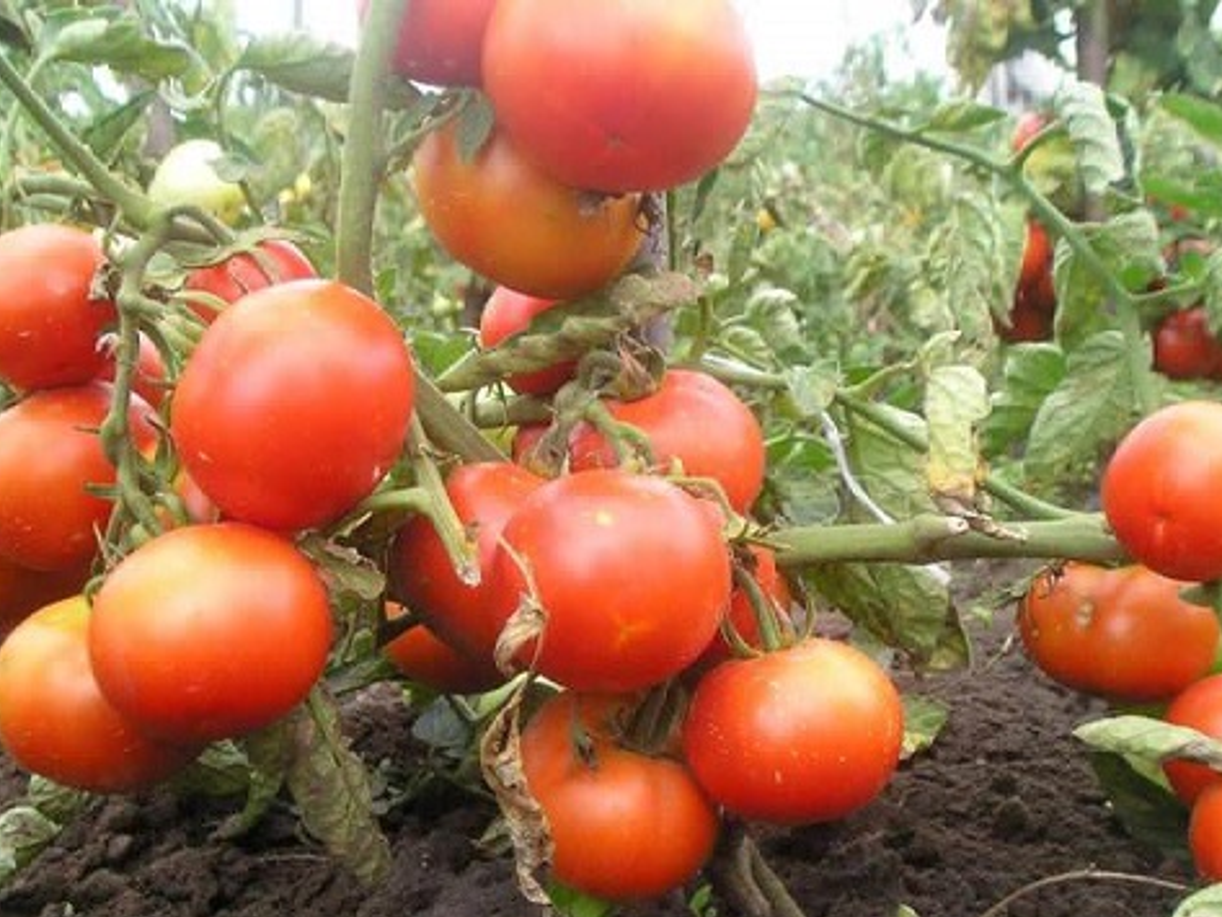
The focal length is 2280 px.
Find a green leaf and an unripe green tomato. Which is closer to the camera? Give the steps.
Green leaf: pixel (334, 791), depth: about 72.6 cm
Unripe green tomato: pixel (197, 182), depth: about 93.1 cm
Compare the depths: 72.6 < 93.1
Closer: green leaf
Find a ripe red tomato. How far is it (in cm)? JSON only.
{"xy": [293, 404], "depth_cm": 64.0}
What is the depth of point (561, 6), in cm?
62.6
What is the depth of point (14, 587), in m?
0.768
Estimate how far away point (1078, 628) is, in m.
0.803
